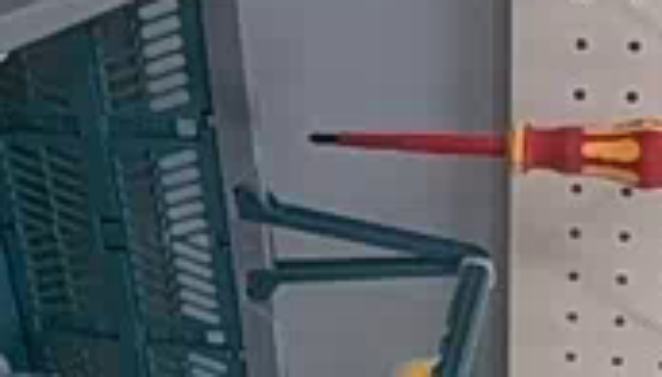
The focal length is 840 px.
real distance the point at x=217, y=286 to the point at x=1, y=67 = 5.9 in.
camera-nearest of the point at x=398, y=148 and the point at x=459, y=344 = The point at x=459, y=344.
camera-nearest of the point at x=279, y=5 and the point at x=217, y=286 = The point at x=217, y=286.
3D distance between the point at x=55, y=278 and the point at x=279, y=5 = 8.1 in.
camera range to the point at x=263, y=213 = 16.3 in.
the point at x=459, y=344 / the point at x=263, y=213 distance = 5.1 in.
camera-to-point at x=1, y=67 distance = 16.8 in.
